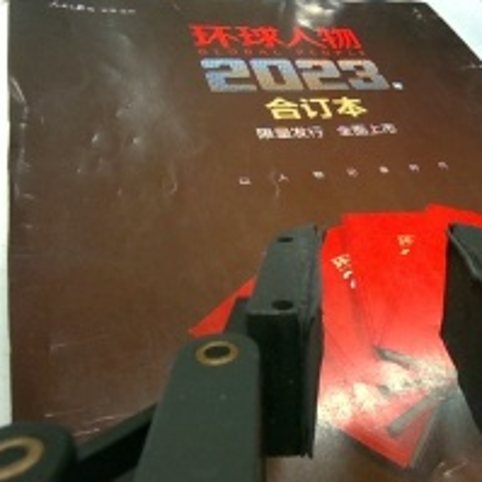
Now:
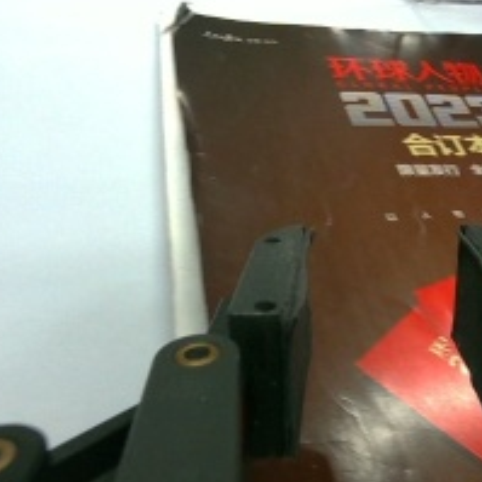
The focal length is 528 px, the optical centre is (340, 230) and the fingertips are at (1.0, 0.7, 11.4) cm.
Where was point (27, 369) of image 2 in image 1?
out of view
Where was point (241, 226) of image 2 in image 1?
[70, 196]
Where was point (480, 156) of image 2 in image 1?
[348, 117]
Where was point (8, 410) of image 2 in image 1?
out of view
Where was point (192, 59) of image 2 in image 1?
[32, 29]
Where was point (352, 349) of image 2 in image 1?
[189, 316]
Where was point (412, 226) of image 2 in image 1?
[267, 189]
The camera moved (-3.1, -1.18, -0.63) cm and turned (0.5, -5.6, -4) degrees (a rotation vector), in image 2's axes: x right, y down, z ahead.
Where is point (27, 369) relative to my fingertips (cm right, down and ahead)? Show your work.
In image 1: out of view, so can't triangulate
Depth ≈ 12.6 cm
Right of the camera ≈ -7.6 cm
Down from the camera ≈ 3.4 cm
From the fingertips = (right, down, depth) - fingertips = (-7.6, 3.4, 12.6) - (1.0, 0.7, 11.4) = (-8.6, 2.7, 1.2) cm
Is that point where the fingertips would close? no
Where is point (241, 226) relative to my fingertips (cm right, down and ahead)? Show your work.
In image 1: (70, 196)
Lens distortion: small
Without the rotation = (70, 196) rotated by (-0.5, 5.6, 4) degrees = (135, 186)
Disparity in x = 135 - 241 = -106 px
Pixels from centre = 135 - 340 = -205 px
Depth = (focal length · move right - pixels from centre · move ahead) / disparity = (528 · (-3.1) - (-205) · (-0.63)) / (-106) = (-1636.8 - 129.15) / (-106) = -1765.95 / (-106) = 16.7 cm
Right of the camera = (x - centre x) · depth / focal length = (241 - 340) · 16.7 / 528 = -3.1 cm
Down from the camera = (y - centre y) · depth / focal length = (226 - 230) · 16.7 / 528 = -0.1 cm
From the fingertips = (right, down, depth) - fingertips = (-3.1, -0.1, 16.7) - (1.0, 0.7, 11.4) = (-4.1, -0.8, 5.3) cm
Is that point where the fingertips would close? no
